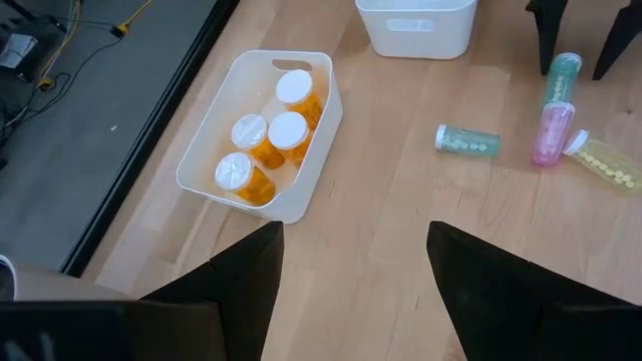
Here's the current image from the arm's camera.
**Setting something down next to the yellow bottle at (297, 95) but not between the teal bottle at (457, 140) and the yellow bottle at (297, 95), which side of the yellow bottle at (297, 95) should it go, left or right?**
left

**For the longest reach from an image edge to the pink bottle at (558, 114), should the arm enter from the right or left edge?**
left

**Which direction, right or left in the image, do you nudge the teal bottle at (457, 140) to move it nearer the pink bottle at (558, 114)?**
right

